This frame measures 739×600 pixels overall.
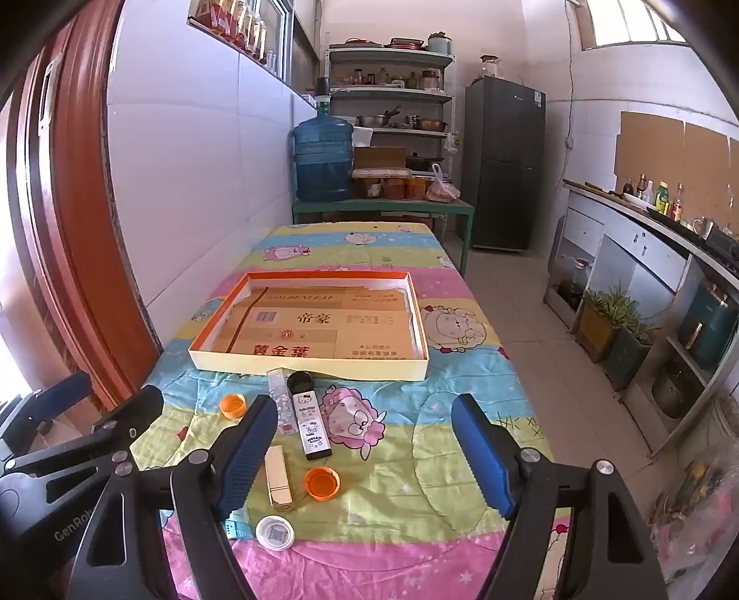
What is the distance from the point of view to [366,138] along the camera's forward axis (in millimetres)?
1340

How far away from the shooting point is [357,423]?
0.921 ft

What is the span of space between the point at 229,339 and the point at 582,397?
4.127ft

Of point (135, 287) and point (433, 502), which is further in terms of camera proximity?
point (135, 287)

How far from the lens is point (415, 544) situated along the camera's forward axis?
0.174 meters

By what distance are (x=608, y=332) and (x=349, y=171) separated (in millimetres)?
1403

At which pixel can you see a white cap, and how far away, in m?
[275, 532], 0.177 m

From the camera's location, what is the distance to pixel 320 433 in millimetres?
258

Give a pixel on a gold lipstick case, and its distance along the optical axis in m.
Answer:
(278, 478), 0.209 m

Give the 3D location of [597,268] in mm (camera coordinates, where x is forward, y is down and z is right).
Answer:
(1033, -265, 1132)

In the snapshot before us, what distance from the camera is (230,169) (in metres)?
0.550

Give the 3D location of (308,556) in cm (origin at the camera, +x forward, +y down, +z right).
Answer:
(16.4, 18.6, -4.7)

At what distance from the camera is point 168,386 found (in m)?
0.304

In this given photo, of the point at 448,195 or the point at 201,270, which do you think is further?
the point at 448,195

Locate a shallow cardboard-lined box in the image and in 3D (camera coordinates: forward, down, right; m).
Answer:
[310,365], at (0.317, 0.049, -0.065)

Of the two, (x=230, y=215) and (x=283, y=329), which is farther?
(x=230, y=215)

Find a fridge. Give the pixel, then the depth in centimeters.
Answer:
[504,162], 175.3 centimeters

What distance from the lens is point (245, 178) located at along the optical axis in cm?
64.3

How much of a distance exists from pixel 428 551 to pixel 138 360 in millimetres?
418

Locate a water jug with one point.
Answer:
(322, 159)

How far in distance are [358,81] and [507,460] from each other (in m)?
2.649

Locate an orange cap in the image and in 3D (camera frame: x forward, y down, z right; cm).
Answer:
[232,405], at (28.5, 9.3, -15.2)

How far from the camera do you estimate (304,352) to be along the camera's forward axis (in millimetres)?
367
